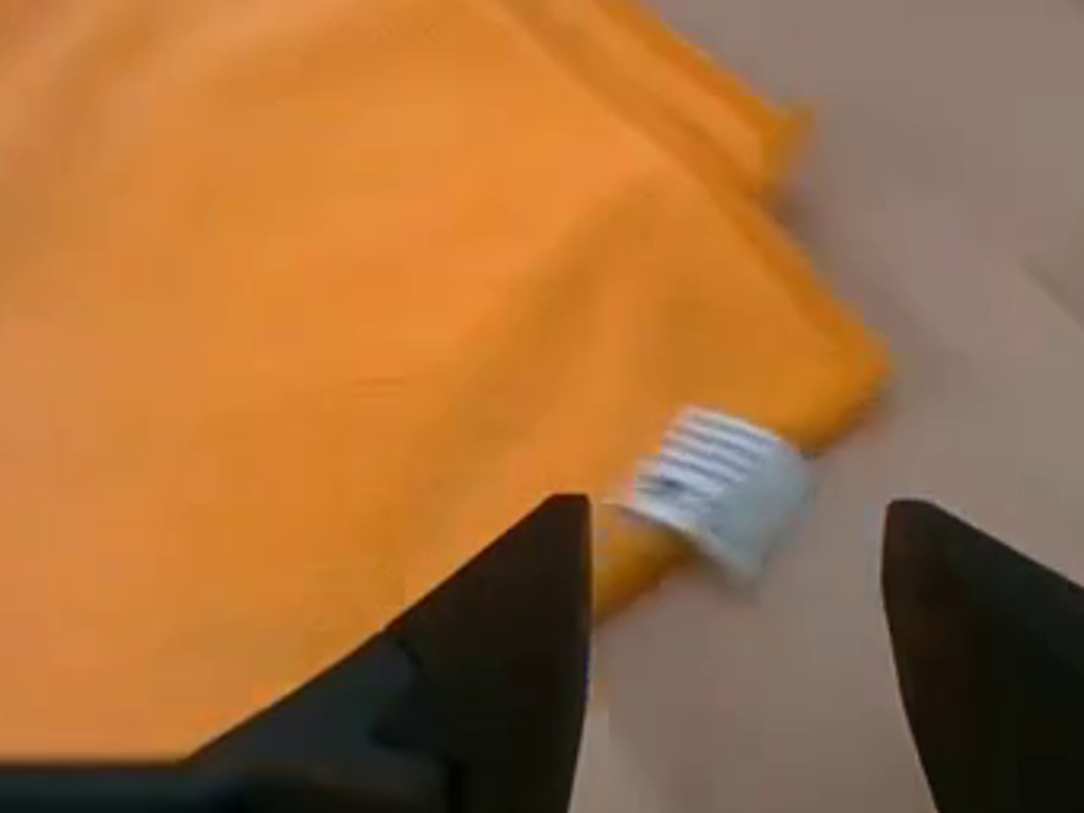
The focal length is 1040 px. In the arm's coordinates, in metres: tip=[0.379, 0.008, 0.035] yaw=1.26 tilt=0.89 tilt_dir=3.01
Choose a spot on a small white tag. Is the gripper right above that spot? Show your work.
Small white tag: at (718, 486)
Spot straight below the gripper: (810, 655)
Gap right in the picture: about -0.013 m
Gap up in the picture: about 0.026 m
Picture right, in the arm's axes = (cos(yaw), sin(yaw)) = (cos(1.26), sin(1.26)) = (0.306, 0.952)
Picture up, in the arm's axes = (-sin(yaw), cos(yaw)) = (-0.952, 0.306)
Move = gap right * picture right + gap up * picture up = -0.013 * (0.306, 0.952) + 0.026 * (-0.952, 0.306) = (-0.029, -0.004) m
Target = tip + move = (0.379, 0.008) + (-0.029, -0.004) = (0.350, 0.004) m
Length of the move = sqrt((-0.029)^2 + (-0.004)^2) = 0.029 m
Lined up (within 0.02 m)? 0.029 >= 0.02, so no
